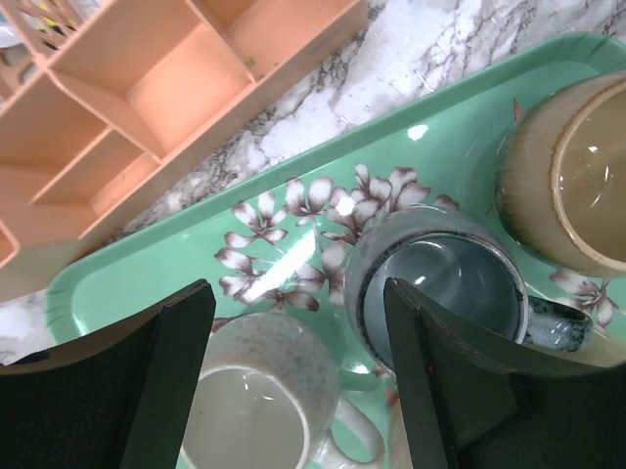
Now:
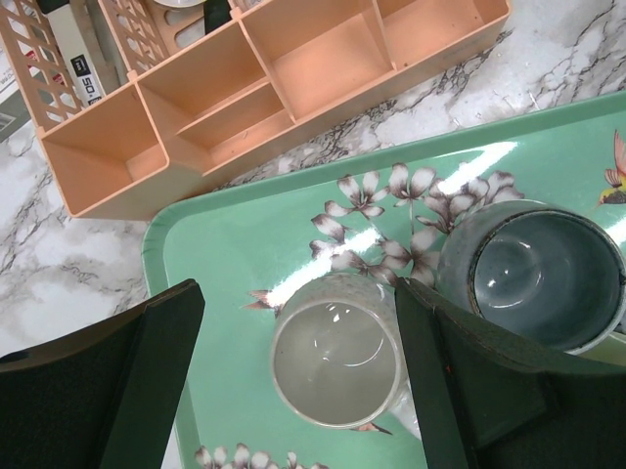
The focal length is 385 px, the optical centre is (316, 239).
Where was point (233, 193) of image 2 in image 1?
[125, 245]
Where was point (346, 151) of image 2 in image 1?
[235, 174]
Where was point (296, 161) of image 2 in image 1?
[186, 195]
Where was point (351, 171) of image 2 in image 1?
[244, 196]
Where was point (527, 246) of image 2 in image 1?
[440, 246]
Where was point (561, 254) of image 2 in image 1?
[472, 254]
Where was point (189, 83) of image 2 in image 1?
[30, 143]
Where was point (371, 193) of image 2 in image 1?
[269, 216]
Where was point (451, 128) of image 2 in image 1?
[340, 128]
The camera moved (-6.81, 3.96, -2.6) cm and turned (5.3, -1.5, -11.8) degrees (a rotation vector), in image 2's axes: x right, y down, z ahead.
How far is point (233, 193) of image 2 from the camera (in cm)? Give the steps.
Match in image 1: (125, 245)
Lens distortion: small
Corrected for the turn = (125, 245) rotated by (-5.3, 1.5, 11.8) degrees = (136, 242)
Disparity in x = 136 - 233 = -97 px
Pixels from centre = 136 - 316 = -180 px
Depth = (focal length × move right - pixels from centre × move ahead) / disparity = (385 × (-6.81) - (-180) × (-2.6)) / (-97) = (-2621.85 - 468) / (-97) = -3089.85 / (-97) = 31.9 cm
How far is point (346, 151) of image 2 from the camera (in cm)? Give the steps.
Match in image 1: (235, 174)
Lens distortion: small
Corrected for the turn = (235, 174) rotated by (-5.3, 1.5, 11.8) degrees = (257, 196)
Disparity in x = 257 - 346 = -89 px
Pixels from centre = 257 - 316 = -59 px
Depth = (focal length × move right - pixels from centre × move ahead) / disparity = (385 × (-6.81) - (-59) × (-2.6)) / (-89) = (-2621.85 - 153.4) / (-89) = -2775.25 / (-89) = 31.2 cm
